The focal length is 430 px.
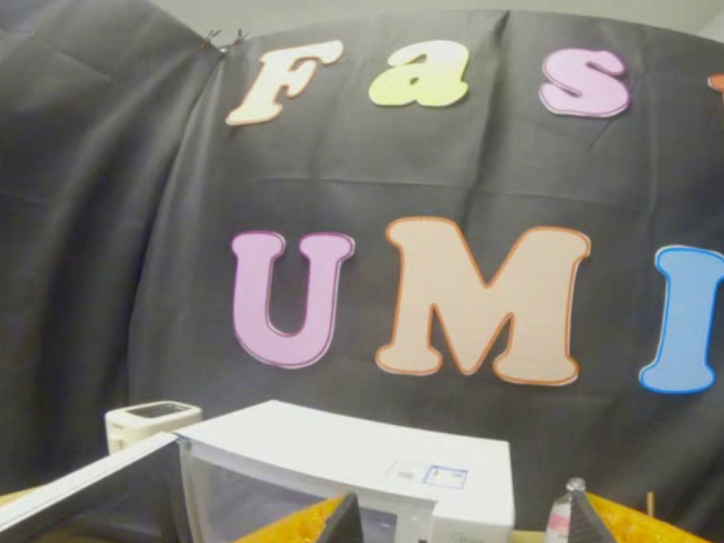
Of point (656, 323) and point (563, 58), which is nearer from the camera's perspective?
point (656, 323)

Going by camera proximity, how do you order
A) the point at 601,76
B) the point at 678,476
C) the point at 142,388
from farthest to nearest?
the point at 142,388, the point at 601,76, the point at 678,476

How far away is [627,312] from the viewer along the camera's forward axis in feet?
2.04

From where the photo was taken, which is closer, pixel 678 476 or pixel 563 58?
pixel 678 476

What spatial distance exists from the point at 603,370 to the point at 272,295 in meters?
0.65

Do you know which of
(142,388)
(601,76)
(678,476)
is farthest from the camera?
(142,388)

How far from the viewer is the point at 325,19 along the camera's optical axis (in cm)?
101.5

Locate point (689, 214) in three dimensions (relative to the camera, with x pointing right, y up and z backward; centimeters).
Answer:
(59.5, 14.7, -60.5)

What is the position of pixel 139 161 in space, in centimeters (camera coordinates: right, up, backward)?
(-55.7, 31.2, -89.9)

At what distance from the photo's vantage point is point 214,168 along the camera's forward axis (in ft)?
3.04

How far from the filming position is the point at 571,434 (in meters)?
0.62

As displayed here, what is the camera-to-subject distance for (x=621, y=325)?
62.2 centimetres

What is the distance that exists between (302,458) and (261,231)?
21.86 inches

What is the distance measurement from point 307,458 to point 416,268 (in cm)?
43.1

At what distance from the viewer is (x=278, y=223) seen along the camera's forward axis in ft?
2.80

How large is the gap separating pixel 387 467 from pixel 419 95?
2.602 ft

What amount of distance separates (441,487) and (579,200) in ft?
1.97

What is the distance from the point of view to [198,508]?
1.399 ft

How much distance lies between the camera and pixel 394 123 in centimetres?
82.5

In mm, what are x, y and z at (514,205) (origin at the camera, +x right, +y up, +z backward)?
(270, 142, -717)

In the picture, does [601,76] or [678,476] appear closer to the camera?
[678,476]

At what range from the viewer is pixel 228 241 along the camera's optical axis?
2.875 feet

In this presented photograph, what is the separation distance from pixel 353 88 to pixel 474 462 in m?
0.86
